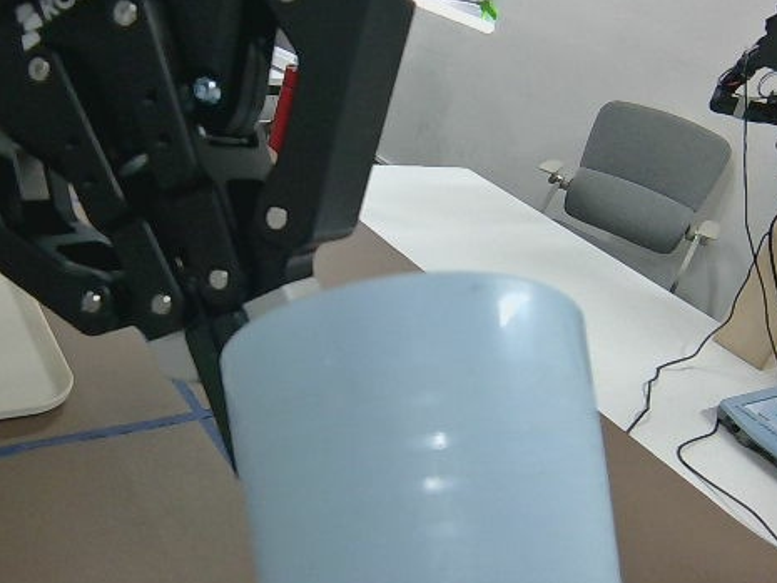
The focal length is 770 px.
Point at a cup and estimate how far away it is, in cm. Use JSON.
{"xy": [418, 436], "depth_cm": 13.3}
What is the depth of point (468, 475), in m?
0.132
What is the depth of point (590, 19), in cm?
289.5
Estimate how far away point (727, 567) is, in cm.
62.8
